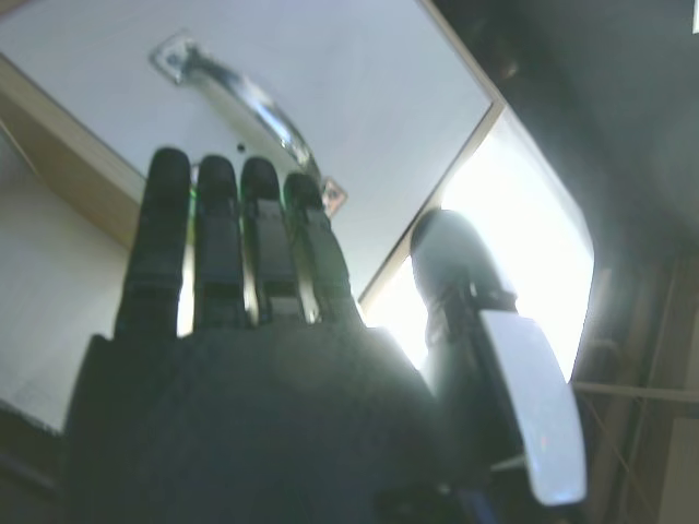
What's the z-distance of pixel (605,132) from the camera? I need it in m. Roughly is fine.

About 0.73 m

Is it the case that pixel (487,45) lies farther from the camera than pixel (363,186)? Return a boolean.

True

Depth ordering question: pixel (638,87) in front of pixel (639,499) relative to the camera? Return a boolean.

True

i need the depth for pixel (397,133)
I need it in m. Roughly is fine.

About 0.27 m

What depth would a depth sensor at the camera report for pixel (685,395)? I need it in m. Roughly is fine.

About 1.69 m

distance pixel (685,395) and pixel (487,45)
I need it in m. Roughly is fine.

About 2.04 m

